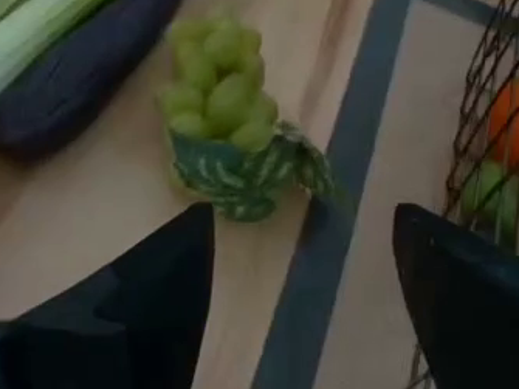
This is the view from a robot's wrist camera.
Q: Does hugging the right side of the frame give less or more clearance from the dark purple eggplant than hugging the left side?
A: More
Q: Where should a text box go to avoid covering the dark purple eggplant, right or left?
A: Right
